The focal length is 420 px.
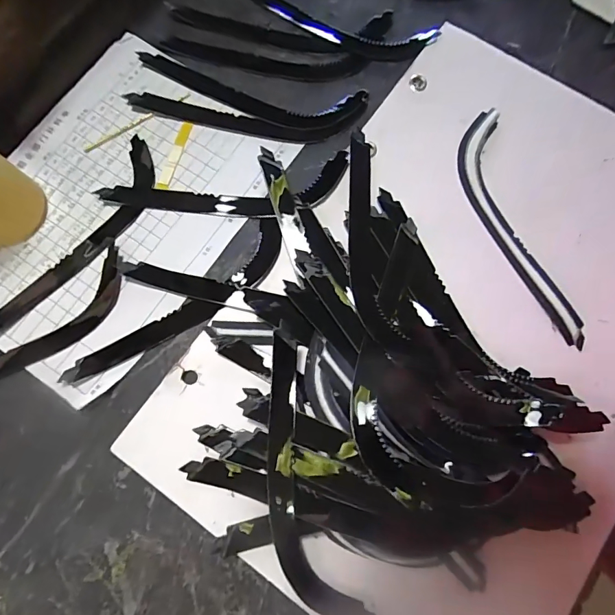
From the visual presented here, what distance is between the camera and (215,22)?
1.310ft

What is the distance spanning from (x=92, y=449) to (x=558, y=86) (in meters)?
0.481

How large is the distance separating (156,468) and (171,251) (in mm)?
166

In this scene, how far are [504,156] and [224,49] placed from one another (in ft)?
0.893

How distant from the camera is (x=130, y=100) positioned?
375 millimetres

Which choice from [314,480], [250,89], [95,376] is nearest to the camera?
[314,480]

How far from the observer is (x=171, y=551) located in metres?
0.286

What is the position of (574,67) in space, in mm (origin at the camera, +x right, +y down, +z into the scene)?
(235, -211, 367)

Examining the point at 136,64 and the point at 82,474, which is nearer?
the point at 82,474

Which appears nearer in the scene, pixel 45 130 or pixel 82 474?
pixel 82 474

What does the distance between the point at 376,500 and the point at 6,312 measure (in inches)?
12.25

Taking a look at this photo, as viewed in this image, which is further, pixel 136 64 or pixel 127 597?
pixel 136 64

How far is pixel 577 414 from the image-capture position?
298 millimetres

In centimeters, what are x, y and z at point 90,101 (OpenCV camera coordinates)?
(-19.7, -18.7, 37.9)

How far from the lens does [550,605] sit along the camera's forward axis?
0.274 metres

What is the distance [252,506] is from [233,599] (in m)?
0.060

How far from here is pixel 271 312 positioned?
1.046 feet

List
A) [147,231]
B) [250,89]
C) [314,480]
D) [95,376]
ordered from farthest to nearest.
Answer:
[250,89]
[147,231]
[95,376]
[314,480]

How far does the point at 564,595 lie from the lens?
27.5 cm

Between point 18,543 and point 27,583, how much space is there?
0.026 m

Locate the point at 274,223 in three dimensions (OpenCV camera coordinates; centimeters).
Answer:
(-2.8, -7.0, 34.8)

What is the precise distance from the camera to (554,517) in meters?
0.267

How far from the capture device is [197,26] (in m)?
0.401
